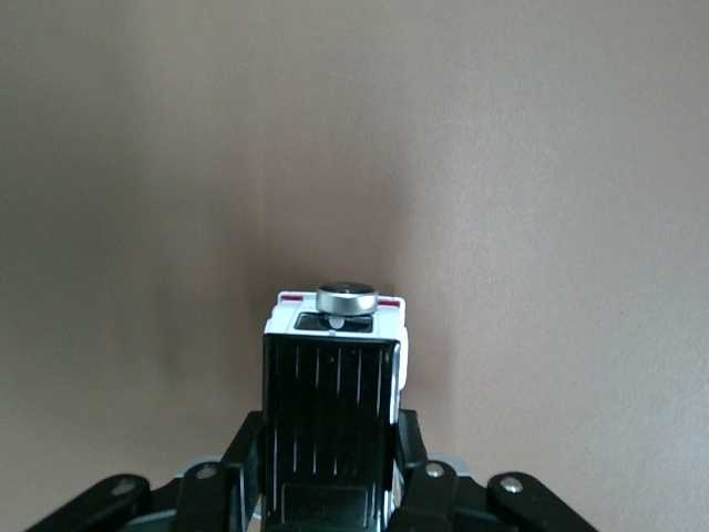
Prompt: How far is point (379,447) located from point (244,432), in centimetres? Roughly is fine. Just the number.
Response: 4

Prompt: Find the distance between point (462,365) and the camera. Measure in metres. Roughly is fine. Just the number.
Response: 0.17

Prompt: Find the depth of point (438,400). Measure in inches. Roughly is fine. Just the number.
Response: 7

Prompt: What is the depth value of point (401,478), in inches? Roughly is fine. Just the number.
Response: 5

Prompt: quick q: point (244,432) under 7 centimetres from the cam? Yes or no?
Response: no

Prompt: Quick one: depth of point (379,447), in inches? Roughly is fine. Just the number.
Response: 5

